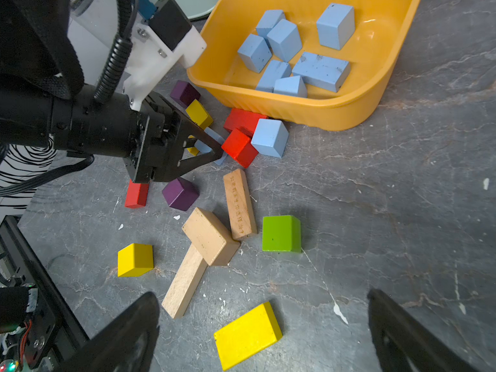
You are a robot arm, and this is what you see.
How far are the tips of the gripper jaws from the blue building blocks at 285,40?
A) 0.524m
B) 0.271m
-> B)
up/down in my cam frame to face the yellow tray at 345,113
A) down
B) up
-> B)
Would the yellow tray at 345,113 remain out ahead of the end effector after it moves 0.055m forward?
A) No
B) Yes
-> B)
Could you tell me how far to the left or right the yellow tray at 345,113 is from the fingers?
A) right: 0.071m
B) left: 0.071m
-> A)
